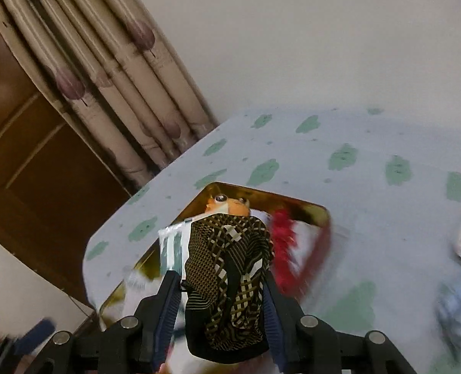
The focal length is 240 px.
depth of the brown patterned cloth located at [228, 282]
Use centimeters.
10 centimeters.

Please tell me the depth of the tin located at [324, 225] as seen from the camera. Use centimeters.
21 centimeters.

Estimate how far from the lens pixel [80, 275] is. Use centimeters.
88 centimeters.

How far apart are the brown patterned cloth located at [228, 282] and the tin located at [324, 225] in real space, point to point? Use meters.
0.14 meters.

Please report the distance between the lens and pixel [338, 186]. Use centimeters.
30 centimeters.

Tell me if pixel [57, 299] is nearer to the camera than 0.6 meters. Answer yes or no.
No.

